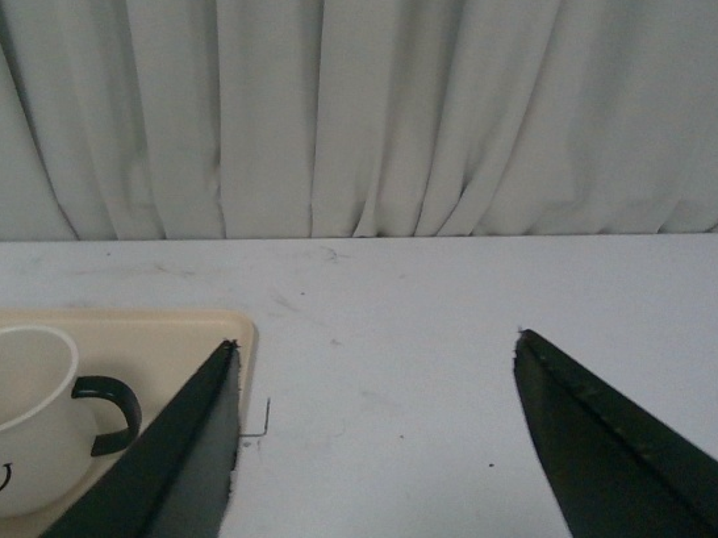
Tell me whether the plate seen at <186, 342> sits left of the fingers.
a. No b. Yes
b

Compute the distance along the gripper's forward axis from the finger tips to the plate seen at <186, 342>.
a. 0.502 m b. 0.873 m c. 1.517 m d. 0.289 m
d

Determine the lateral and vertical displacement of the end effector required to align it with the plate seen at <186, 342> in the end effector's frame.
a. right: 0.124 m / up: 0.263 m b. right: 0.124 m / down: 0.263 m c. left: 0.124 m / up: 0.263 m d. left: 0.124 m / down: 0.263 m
d

